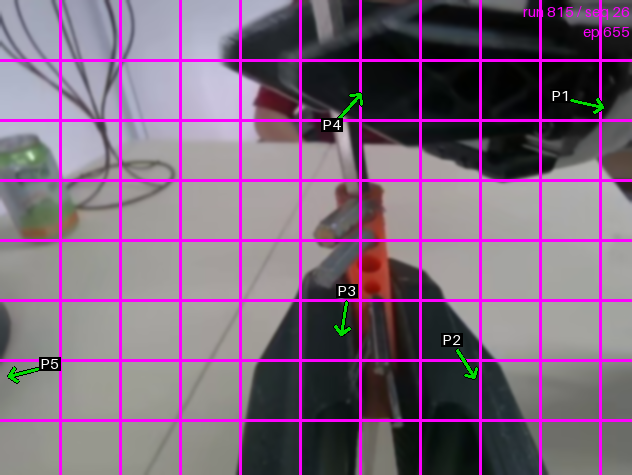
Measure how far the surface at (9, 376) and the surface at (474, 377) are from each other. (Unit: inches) 14.8 inches
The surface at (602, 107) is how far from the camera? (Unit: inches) 4.2 inches
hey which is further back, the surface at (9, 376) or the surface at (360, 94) the surface at (9, 376)
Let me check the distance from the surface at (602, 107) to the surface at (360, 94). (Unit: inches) 2.8 inches
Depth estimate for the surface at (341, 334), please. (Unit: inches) 2.6 inches
